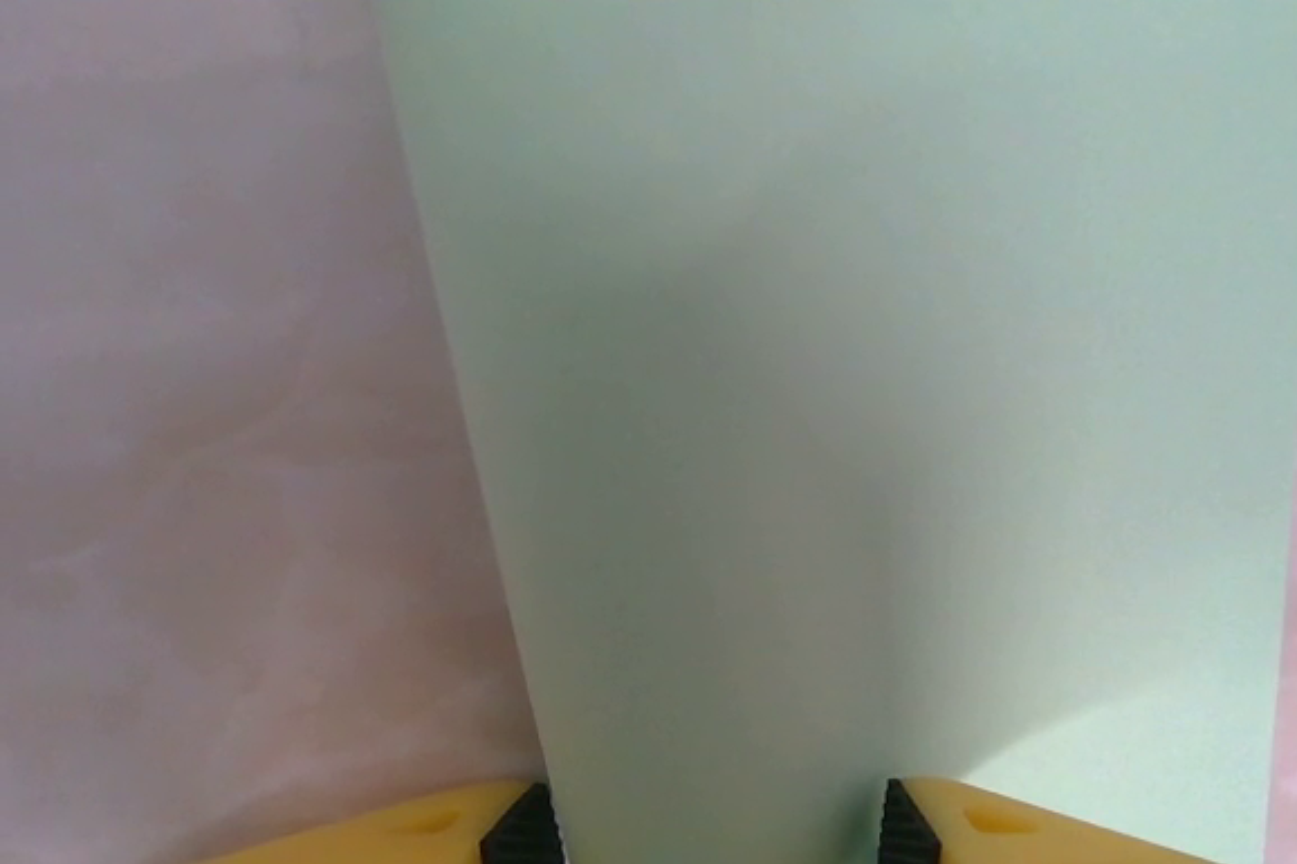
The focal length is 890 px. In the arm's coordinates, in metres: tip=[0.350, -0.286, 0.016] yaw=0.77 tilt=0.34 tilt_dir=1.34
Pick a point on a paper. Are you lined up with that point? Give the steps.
Paper: pixel (869, 279)
Where the gripper would land: (710, 816)
Offset right in the image ≈ 0.015 m
Offset up in the image ≈ 0.055 m
Image right, in the arm's axes = (cos(yaw), sin(yaw)) = (cos(0.77), sin(0.77)) = (0.718, 0.696)
Image up, in the arm's axes = (-sin(yaw), cos(yaw)) = (-0.696, 0.718)
Move = offset right * image right + offset up * image up = 0.015 * (0.718, 0.696) + 0.055 * (-0.696, 0.718) = (-0.028, 0.050) m
Goal = tip + move = (0.350, -0.286) + (-0.028, 0.050) = (0.322, -0.236) m
Distance to move = sqrt((-0.028)^2 + 0.050^2) = 0.057 m
Lined up (within 0.02 m)? 0.057 >= 0.02, so no
